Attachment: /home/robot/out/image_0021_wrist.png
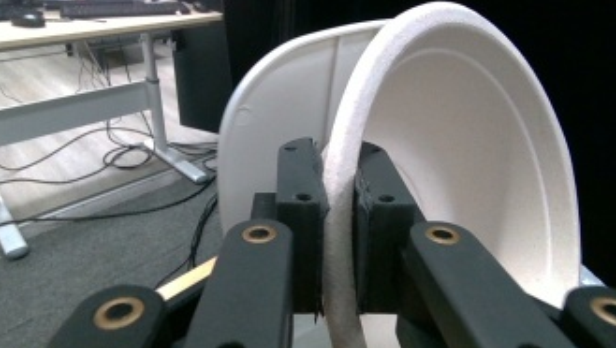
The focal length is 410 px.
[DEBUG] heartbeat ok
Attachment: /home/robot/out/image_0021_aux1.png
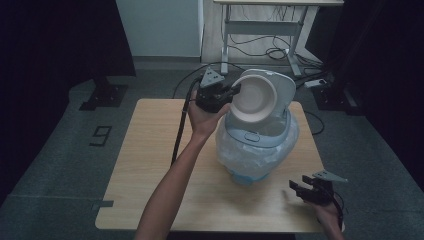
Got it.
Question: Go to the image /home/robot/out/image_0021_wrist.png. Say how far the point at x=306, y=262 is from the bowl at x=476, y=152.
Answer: The distance is about 13.6 centimetres.

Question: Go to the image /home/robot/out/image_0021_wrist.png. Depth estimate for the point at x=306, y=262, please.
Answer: Somewhere near 8.4 centimetres.

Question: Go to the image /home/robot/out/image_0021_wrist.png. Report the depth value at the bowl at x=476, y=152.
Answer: Maybe 19.1 centimetres.

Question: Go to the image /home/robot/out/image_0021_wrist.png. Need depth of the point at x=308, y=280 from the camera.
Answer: Its depth is about 8.5 centimetres.

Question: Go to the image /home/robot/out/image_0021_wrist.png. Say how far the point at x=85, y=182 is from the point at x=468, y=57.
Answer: My estimate is 196.0 centimetres.

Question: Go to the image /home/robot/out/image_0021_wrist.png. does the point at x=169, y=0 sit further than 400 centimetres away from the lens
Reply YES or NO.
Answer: NO

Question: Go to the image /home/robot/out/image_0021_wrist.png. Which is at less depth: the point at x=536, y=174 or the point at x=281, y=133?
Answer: The point at x=281, y=133, I think.

